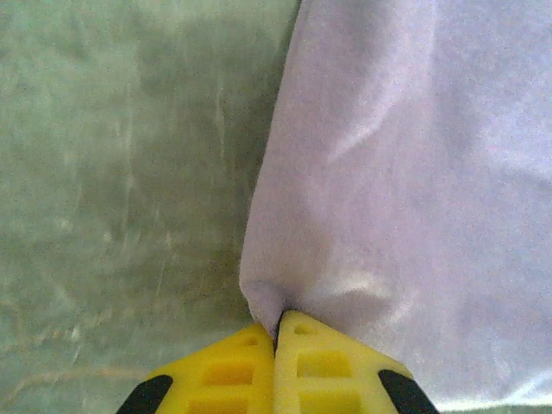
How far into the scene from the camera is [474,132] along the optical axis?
0.310 feet

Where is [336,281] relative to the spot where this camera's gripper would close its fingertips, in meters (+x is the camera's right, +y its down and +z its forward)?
(0.017, -0.014, 0.001)

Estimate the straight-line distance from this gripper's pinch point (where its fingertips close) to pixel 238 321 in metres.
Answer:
0.014

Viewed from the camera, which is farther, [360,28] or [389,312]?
[389,312]

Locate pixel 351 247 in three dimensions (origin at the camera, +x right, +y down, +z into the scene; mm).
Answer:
(22, 11, 93)

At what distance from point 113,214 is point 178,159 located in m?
0.022

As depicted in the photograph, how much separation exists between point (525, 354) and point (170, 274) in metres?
0.128

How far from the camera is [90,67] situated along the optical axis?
7.2 cm

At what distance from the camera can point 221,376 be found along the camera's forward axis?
7.2 centimetres

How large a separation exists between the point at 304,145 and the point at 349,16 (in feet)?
0.100

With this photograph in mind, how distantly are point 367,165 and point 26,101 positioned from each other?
0.081 metres

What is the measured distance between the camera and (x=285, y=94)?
0.081 meters

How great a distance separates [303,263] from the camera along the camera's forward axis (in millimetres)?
91

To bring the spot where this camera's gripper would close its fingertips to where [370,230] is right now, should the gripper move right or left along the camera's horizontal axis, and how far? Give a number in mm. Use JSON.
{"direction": "right", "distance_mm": 26}

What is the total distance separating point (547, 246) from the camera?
0.111m

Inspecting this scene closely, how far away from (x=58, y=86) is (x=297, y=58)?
0.173 feet

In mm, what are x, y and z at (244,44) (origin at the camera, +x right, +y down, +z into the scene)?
(-6, -37, 76)

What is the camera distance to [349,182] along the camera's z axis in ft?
0.292

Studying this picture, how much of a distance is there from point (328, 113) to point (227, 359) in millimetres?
60

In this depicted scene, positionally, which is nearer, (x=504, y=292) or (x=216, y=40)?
(x=216, y=40)

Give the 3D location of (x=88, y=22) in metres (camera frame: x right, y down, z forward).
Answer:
(-0.038, -0.038, 0.069)

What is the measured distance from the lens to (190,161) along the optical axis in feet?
0.271

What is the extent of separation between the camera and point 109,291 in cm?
9.1

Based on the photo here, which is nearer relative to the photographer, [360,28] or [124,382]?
[360,28]

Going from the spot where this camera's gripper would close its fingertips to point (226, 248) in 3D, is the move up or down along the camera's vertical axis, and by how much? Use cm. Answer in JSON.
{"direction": "up", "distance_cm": 2.4}
